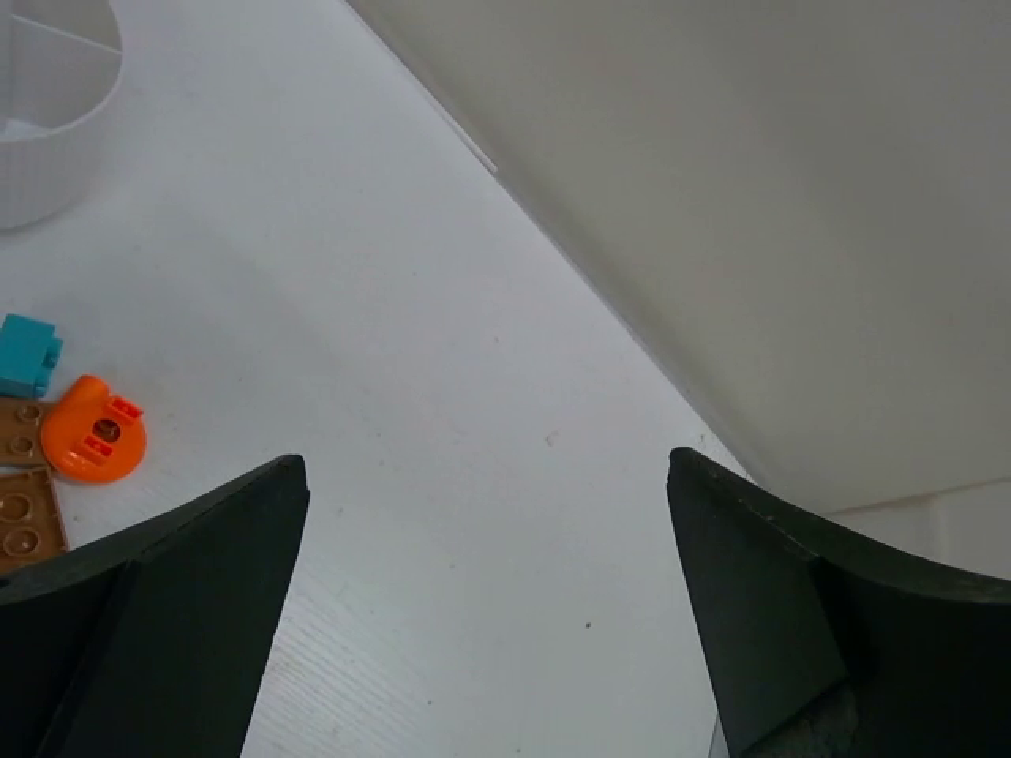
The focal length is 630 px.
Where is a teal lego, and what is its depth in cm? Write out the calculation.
Pixel: (29, 343)
Opposite edges: (25, 397), (33, 319)
Apparent size = √((33 − 25)² + (397 − 319)²) = 78 px
Physical size ≈ 3.7 cm
Distance = focal length × physical size / apparent size = 630 × 3.7 / 78 = 29.9 cm
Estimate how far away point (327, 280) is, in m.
0.437
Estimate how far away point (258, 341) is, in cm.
38.9
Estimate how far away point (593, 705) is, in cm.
45.3
